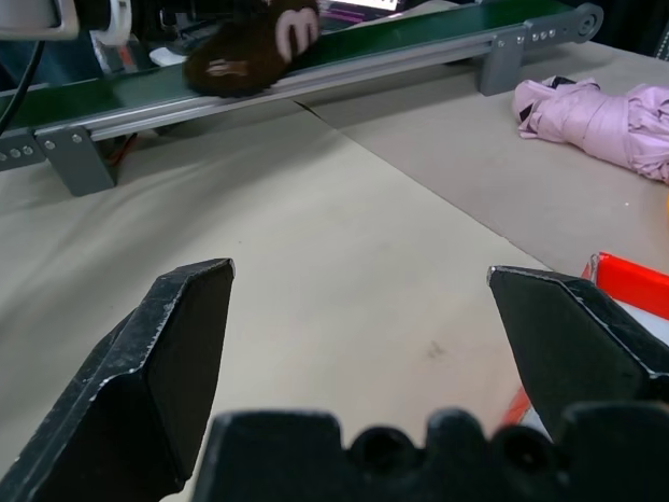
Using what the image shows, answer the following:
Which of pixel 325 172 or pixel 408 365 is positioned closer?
pixel 408 365

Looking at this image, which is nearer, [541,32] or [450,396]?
[450,396]

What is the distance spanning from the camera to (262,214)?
1.235ft

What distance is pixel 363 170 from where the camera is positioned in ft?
1.354

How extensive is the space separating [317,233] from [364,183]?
78mm

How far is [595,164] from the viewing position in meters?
0.387

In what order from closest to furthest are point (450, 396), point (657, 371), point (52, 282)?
point (657, 371) → point (450, 396) → point (52, 282)

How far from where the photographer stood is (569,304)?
0.074 meters

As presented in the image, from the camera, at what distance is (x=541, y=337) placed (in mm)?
83

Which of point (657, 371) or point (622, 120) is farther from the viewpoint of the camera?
point (622, 120)

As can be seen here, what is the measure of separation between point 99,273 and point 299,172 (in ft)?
0.649

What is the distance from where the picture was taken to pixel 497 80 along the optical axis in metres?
0.472

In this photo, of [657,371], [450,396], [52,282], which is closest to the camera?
[657,371]

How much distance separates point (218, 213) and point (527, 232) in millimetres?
262

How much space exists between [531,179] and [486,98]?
6.19 inches

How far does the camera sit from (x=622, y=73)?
0.511m

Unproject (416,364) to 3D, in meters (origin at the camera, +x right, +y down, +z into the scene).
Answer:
(0.050, 0.069, 0.259)

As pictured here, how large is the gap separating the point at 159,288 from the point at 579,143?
1.363ft

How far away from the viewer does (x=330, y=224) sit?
36.0 centimetres

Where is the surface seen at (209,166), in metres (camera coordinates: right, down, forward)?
(-0.129, -0.087, 0.438)

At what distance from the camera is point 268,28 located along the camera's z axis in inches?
14.14

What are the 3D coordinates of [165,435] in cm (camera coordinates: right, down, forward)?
(-2.5, 2.8, 6.3)

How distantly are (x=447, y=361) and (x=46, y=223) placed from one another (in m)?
0.378
